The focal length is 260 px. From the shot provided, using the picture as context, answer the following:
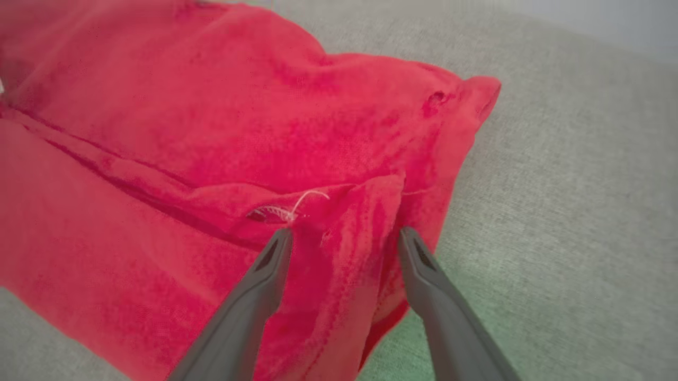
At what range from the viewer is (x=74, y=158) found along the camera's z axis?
0.463 ft

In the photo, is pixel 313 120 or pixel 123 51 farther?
pixel 123 51

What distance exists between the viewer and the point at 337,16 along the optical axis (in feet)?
0.628

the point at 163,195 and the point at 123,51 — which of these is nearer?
the point at 163,195

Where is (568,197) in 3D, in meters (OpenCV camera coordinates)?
(0.121, 0.003, 0.134)

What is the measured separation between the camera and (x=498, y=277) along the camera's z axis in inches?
4.81

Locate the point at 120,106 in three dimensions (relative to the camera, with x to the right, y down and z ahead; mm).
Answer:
(-131, -51, 153)

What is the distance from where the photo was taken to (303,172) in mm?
132

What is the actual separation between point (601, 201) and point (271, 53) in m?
0.199

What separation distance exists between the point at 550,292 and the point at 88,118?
270 millimetres

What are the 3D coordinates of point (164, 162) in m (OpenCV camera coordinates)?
(-0.093, -0.015, 0.139)

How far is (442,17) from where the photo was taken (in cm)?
19.1

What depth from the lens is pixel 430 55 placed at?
173 mm

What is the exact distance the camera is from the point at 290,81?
14.9cm

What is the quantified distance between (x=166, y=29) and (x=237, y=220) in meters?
0.150

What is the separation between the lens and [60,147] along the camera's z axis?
0.146m

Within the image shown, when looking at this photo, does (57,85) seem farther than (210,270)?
Yes

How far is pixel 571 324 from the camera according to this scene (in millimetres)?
115

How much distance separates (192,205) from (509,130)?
6.92 inches

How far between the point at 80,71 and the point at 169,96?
0.077 metres

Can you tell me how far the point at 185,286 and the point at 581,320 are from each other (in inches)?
7.21
